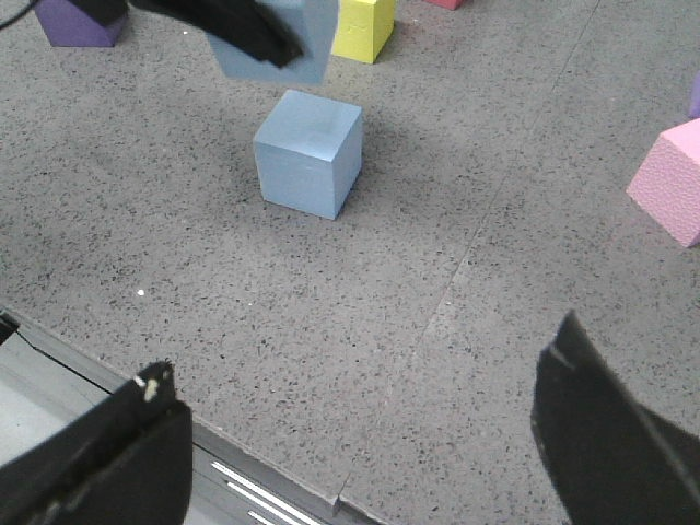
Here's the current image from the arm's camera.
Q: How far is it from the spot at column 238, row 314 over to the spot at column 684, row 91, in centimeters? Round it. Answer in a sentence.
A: The distance separating the spot at column 238, row 314 and the spot at column 684, row 91 is roughly 44 cm.
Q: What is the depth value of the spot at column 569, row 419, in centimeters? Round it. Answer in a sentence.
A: In camera coordinates, the spot at column 569, row 419 has a depth of 10 cm.
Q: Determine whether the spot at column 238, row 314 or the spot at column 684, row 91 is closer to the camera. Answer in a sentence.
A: In this photo, of the spot at column 238, row 314 and the spot at column 684, row 91, the one closer to the camera is the spot at column 238, row 314.
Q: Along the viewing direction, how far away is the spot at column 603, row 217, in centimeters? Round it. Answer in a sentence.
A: Measured from the camera, the spot at column 603, row 217 is 40 cm away.
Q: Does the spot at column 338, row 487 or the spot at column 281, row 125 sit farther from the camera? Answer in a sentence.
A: When the spot at column 338, row 487 and the spot at column 281, row 125 are compared by camera distance, the farther is the spot at column 281, row 125.
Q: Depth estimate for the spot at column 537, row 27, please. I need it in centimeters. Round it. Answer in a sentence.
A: The photo places the spot at column 537, row 27 at a depth of 55 cm.
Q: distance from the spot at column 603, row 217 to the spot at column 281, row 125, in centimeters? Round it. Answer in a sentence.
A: Between the spot at column 603, row 217 and the spot at column 281, row 125, the distance is 24 cm.
